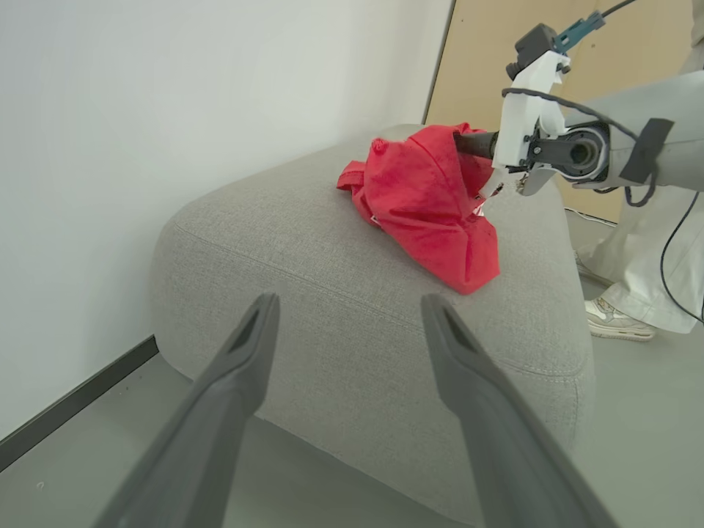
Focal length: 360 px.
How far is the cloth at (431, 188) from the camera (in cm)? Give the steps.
Real span ≈ 17.2 cm
Opposite edges: (387, 141), (498, 259)
Span in pixels = √((498 − 387)² + (259 − 141)²) = 162 px
Depth = focal length × real span ÷ span in pixels = 360 × 17.2 ÷ 162 = 38.2 cm
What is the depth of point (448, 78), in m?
1.44
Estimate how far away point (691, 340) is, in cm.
100.0
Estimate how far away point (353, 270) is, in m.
0.38
